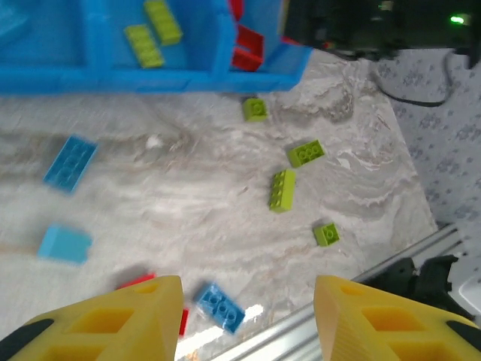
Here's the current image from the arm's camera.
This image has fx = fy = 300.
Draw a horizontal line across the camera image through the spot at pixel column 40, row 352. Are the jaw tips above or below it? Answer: above
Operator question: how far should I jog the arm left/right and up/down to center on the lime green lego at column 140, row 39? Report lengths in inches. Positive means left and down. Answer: [+6.0, -2.9]
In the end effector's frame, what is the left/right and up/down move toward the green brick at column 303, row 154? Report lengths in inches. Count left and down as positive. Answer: [-3.7, +4.1]
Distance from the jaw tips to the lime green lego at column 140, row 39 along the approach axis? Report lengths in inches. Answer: 15.5
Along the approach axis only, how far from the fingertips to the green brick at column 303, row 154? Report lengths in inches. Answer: 16.0
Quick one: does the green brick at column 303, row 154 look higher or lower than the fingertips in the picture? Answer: higher
